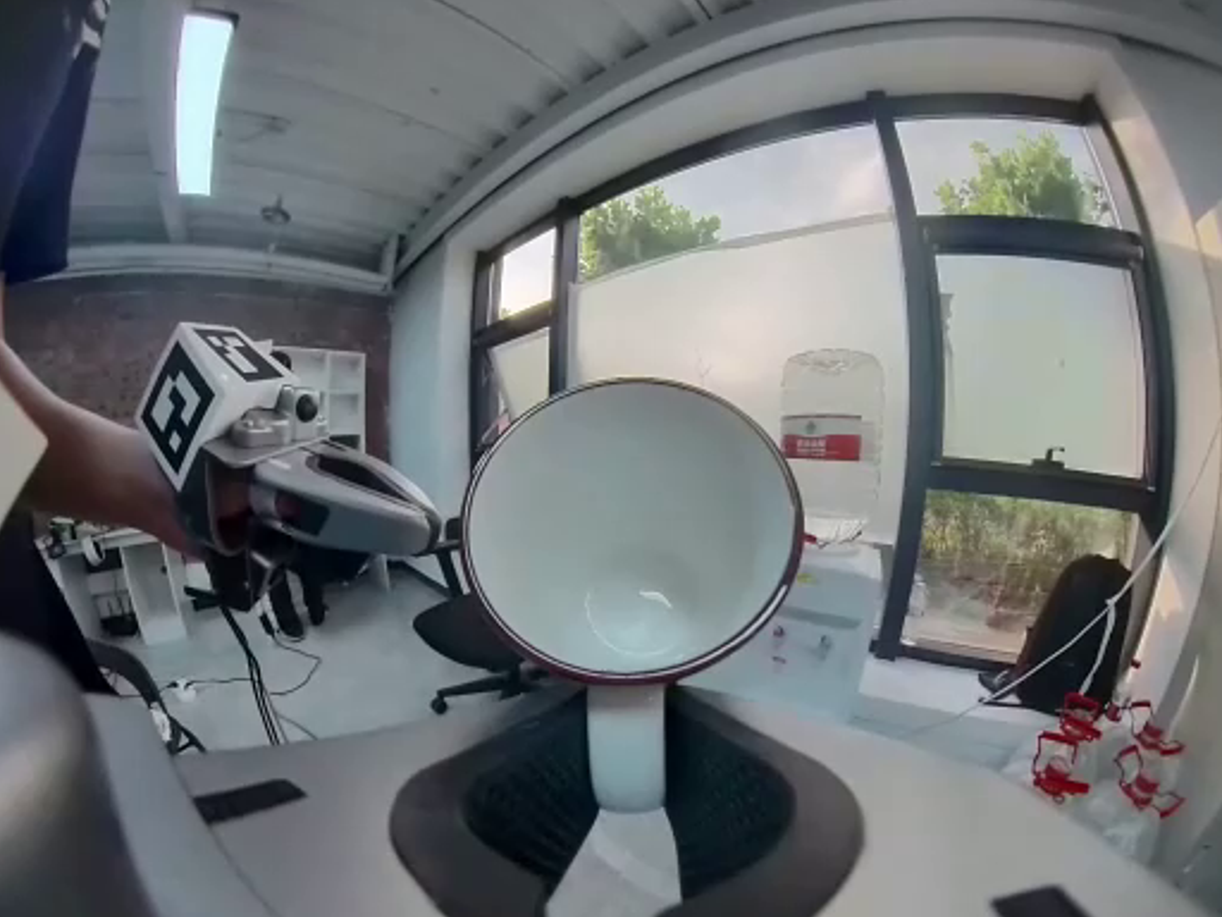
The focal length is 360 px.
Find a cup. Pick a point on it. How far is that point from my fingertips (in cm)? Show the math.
Where the fingertips would meet: at (623, 674), depth ~ 10.7 cm
Cup: at (628, 533), depth ~ 10.6 cm
Ahead = object depth - fingertip depth = 10.6 - 10.7 = -0.1 cm
Right of the fingertips ~ 0.2 cm
Down from the fingertips ~ -4.4 cm
Total distance = sqrt(ahead**2 + right**2 + down**2) = sqrt((-0.1)**2 + 0.2**2 + (-4.4)**2) = 4.4 cm
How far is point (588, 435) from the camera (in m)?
0.11
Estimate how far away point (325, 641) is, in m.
1.67
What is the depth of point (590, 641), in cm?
9.5
